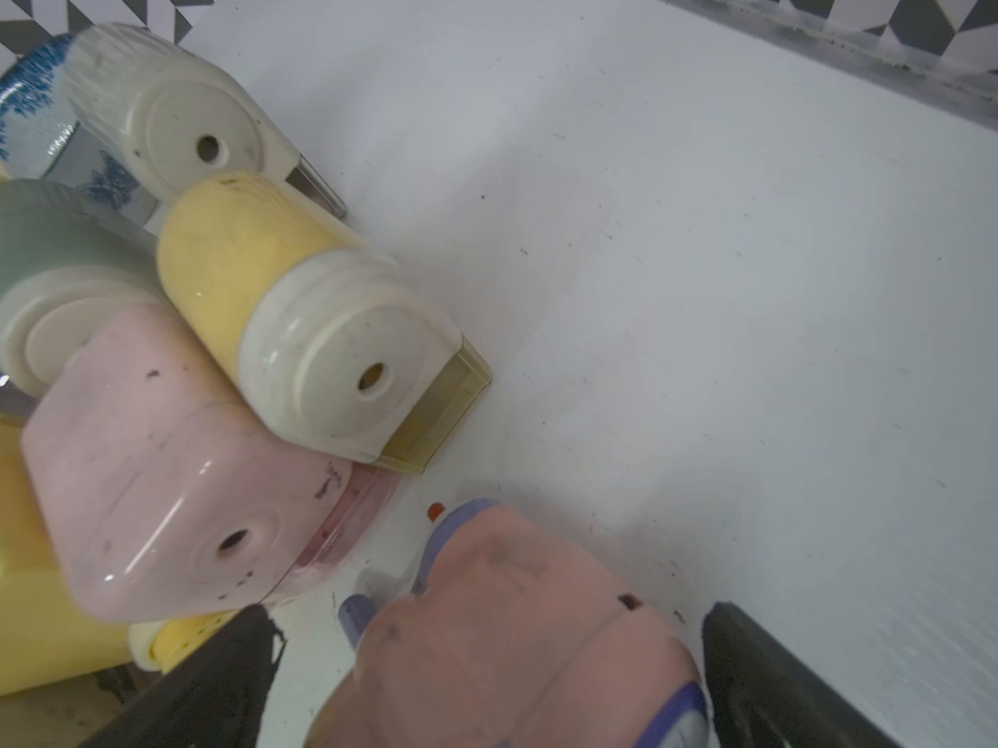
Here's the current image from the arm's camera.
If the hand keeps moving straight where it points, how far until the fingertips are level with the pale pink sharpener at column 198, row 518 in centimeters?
0.6
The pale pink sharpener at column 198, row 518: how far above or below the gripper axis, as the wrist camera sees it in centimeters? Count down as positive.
-2.2
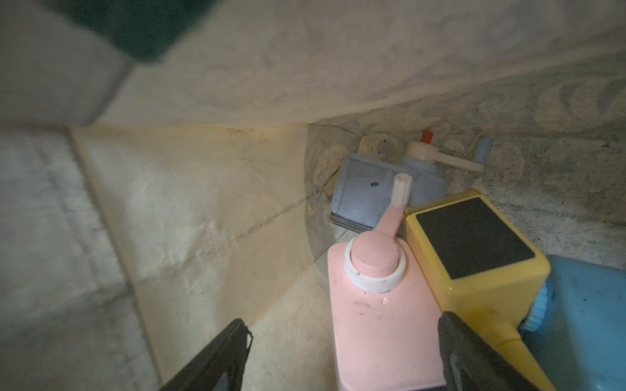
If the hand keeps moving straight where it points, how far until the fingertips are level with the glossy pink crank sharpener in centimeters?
2.1
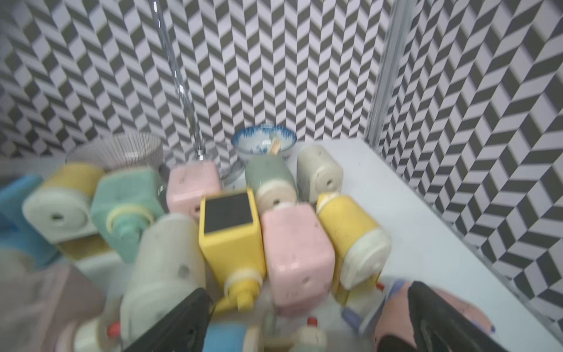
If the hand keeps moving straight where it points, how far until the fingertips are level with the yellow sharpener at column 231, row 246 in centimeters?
7.6
